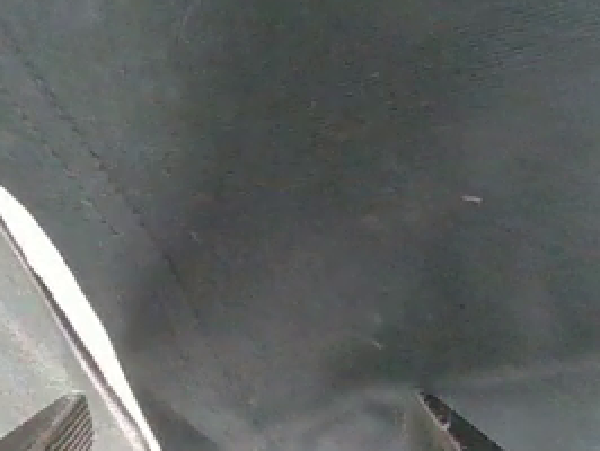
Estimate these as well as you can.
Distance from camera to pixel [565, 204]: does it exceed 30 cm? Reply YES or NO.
NO
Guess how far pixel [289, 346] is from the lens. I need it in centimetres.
16.5 cm
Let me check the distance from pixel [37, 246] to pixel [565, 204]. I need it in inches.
3.8 in
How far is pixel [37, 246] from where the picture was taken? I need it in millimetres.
170 mm
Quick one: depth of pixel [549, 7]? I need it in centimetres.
11.6 cm
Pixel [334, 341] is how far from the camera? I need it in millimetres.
161 mm
